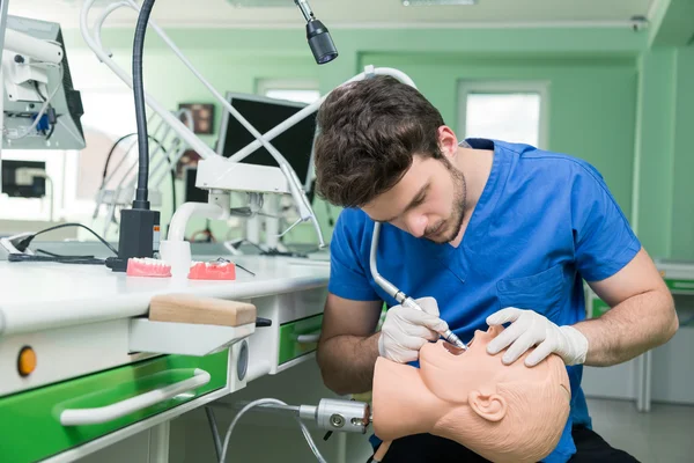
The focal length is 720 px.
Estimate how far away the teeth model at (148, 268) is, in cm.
110.4
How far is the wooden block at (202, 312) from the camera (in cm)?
84.2
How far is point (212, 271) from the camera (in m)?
1.15
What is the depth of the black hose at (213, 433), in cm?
138.0
